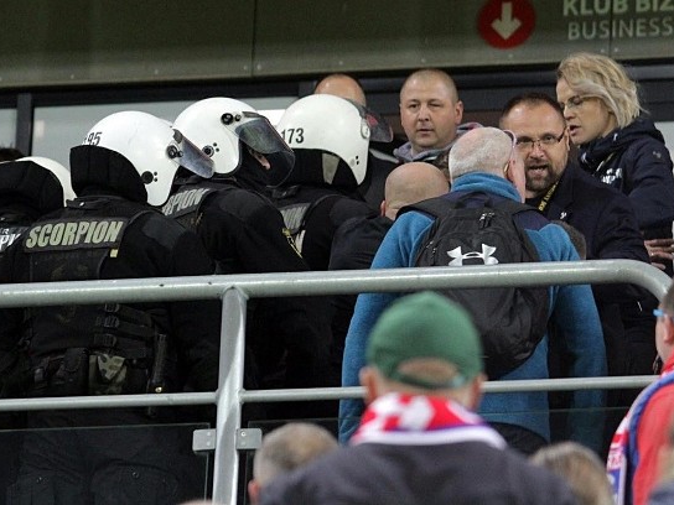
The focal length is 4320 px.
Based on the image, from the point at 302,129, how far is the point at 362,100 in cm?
237

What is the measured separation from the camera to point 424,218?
1491 centimetres

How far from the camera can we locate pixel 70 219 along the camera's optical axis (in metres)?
16.1

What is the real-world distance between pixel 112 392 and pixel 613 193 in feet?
8.10

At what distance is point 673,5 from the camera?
2510cm

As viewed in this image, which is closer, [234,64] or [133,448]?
[133,448]

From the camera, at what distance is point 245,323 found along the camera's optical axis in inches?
597

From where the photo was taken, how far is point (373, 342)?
30.0 feet

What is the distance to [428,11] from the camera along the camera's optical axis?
2589cm

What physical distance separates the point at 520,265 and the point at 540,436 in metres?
0.59

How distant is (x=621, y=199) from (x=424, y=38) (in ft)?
30.0

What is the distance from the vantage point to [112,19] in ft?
88.3

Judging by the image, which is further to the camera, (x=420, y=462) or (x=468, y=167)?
(x=468, y=167)

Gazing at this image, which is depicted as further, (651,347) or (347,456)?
(651,347)

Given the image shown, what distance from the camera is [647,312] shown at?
16.1 metres

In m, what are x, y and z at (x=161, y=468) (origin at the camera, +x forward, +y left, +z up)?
(14.79, 0.60, -0.74)

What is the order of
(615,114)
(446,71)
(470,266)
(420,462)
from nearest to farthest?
(420,462) → (470,266) → (615,114) → (446,71)

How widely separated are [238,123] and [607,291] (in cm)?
337

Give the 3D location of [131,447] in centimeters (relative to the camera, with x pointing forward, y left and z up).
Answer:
(1481, 70, -67)

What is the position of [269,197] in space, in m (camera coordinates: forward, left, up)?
(18.22, 0.28, 0.23)

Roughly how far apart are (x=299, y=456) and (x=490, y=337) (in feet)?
11.1

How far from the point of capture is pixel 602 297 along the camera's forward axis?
51.9ft

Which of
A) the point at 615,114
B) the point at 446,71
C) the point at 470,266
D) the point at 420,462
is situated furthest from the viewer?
the point at 446,71
